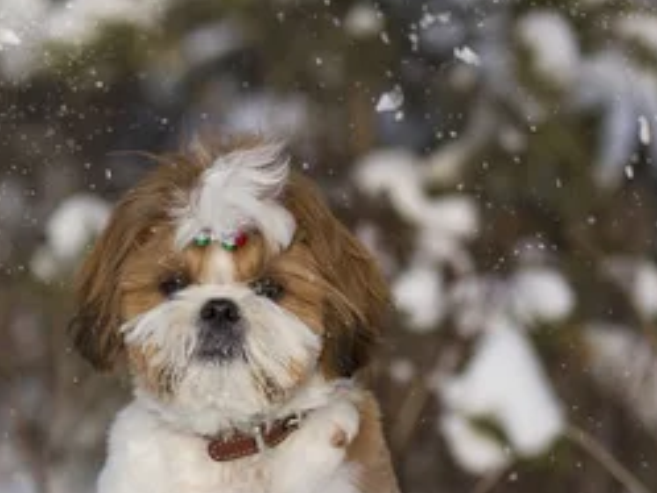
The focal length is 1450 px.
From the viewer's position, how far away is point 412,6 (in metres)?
3.68

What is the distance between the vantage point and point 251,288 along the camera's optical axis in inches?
93.6

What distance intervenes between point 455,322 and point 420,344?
11cm

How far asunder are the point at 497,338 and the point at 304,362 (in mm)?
1439

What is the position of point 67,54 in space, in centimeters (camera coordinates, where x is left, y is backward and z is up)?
(65, -362, 48)

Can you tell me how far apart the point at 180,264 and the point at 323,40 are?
1368mm

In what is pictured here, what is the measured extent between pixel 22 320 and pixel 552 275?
1.35m

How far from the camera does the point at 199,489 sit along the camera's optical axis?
2430mm

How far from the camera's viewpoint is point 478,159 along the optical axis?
3.70 m

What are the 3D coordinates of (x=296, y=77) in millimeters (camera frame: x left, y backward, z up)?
(80, -3635, 418)

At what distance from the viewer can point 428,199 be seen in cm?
368

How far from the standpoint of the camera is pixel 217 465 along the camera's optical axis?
2.44 meters

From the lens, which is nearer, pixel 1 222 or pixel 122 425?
pixel 122 425

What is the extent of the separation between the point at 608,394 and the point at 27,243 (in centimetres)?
152

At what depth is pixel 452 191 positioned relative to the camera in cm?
369

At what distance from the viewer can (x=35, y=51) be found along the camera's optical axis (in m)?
3.61

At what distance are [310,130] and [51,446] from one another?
1029 millimetres

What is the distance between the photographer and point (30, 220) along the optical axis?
3.61 m

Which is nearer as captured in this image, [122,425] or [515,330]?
[122,425]

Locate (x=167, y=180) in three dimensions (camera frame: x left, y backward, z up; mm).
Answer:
(276, -2487, 113)

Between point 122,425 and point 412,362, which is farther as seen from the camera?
point 412,362
